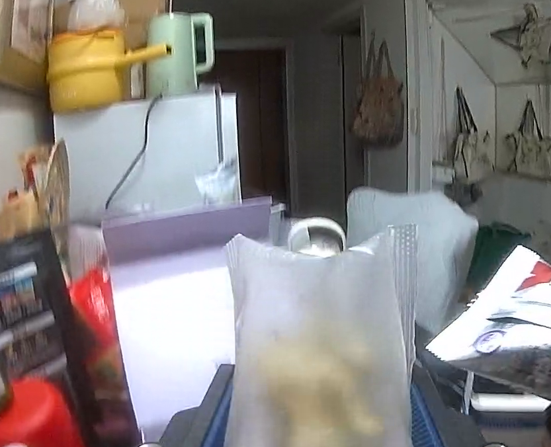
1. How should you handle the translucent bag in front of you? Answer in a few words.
Grip it gently, without crushing the contents.
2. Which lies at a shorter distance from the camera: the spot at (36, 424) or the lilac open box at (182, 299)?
the spot at (36, 424)
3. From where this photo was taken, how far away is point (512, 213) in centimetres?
around 218.6 centimeters
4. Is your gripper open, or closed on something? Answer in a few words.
It looks closed on a bag.
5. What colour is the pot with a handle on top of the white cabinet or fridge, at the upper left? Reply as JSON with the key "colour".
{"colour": "yellow"}
